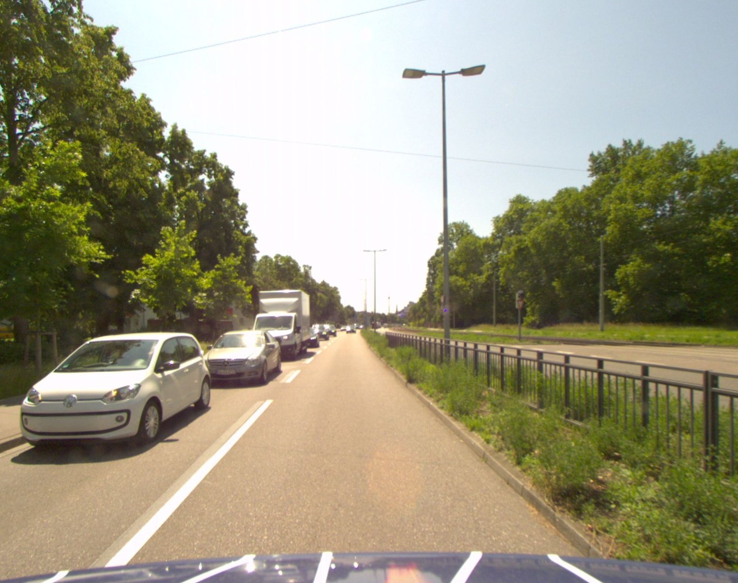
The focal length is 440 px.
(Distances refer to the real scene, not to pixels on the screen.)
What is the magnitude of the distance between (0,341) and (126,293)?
895 centimetres

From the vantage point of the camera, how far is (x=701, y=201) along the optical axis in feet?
188

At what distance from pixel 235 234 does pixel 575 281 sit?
4682cm

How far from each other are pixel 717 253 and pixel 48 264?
6267 centimetres

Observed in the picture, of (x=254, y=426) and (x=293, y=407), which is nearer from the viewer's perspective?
(x=254, y=426)

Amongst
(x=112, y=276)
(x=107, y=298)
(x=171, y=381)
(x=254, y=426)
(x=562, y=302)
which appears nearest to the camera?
(x=171, y=381)

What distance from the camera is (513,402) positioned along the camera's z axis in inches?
248

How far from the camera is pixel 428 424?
7125 millimetres

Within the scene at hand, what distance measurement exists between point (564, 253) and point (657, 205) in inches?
455

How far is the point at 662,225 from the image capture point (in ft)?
190

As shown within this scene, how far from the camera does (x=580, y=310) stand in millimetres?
64303

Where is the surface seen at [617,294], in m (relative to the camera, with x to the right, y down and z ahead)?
(30.51, 0.71, 58.58)

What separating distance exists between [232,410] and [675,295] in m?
61.5

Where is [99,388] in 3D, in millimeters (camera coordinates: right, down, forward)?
(-3547, 1262, 5335)

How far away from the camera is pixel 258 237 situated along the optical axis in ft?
141

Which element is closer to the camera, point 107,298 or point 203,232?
point 107,298

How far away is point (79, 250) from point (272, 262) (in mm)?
54265

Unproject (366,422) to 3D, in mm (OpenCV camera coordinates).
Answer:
(-86, 2199, 7208)

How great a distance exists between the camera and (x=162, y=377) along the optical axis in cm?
592

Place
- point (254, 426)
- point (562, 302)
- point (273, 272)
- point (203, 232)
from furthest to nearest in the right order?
point (562, 302)
point (273, 272)
point (203, 232)
point (254, 426)

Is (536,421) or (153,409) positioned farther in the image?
(536,421)

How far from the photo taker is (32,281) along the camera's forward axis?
9605 mm

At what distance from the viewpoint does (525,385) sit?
7.33 meters
